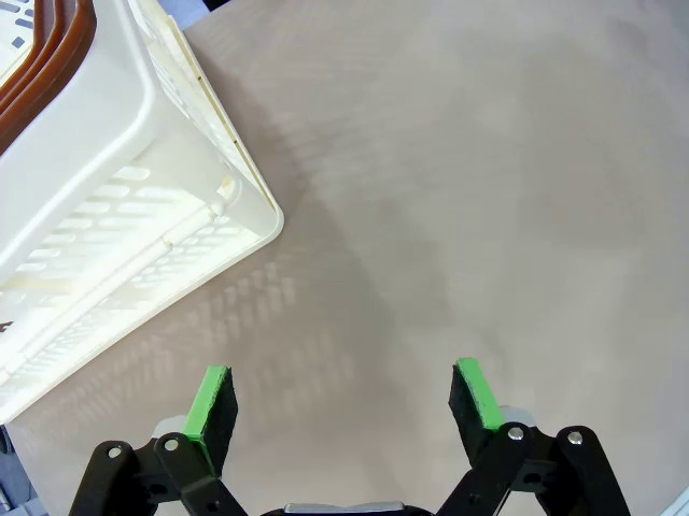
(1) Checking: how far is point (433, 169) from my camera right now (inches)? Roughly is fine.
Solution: 10
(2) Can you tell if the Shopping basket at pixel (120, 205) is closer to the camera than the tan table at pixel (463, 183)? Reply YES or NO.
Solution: YES
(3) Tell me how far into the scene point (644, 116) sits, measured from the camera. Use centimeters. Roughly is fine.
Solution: 24
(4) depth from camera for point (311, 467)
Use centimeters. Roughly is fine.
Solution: 24
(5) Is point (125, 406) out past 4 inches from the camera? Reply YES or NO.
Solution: YES
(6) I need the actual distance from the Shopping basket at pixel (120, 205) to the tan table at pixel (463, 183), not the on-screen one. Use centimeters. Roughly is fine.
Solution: 21
